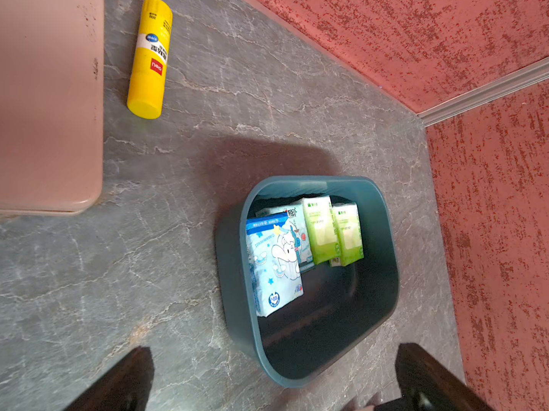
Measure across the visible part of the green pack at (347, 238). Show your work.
Physical span ≈ 7.6 cm
Endpoints: (347, 203), (347, 264)
Apparent span = 264 − 203 = 61 px
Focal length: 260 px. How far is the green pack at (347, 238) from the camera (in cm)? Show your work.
Depth = focal length × physical span / apparent span = 260 × 7.6 / 61 = 32.4 cm
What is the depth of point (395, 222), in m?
0.51
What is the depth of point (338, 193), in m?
0.34
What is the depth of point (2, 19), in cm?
15.0
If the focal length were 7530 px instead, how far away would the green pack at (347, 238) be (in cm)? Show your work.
Depth = focal length × physical span / apparent span = 7530 × 7.6 / 61 = 938.2 cm
